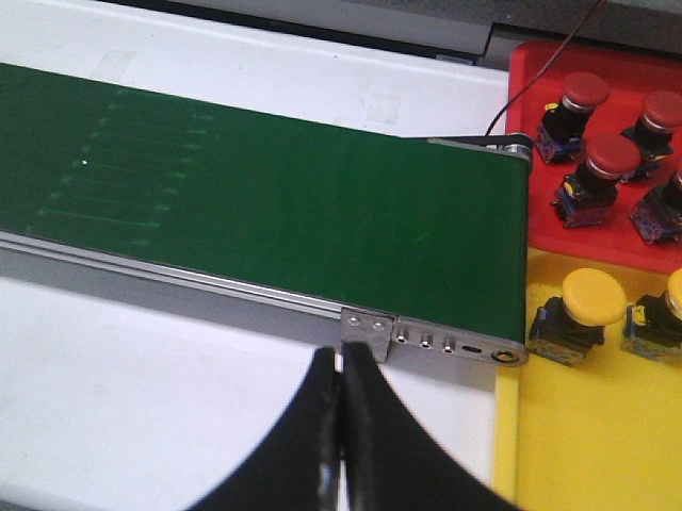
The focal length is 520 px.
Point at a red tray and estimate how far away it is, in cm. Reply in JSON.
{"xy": [614, 242], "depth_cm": 43.0}
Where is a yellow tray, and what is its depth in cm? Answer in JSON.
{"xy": [588, 433], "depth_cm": 34.6}
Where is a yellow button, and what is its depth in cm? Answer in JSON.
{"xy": [595, 300], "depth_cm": 31.5}
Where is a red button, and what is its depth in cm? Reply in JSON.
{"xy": [586, 89], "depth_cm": 42.1}
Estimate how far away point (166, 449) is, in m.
0.34
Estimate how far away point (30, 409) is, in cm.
34.7
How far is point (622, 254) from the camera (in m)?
0.39
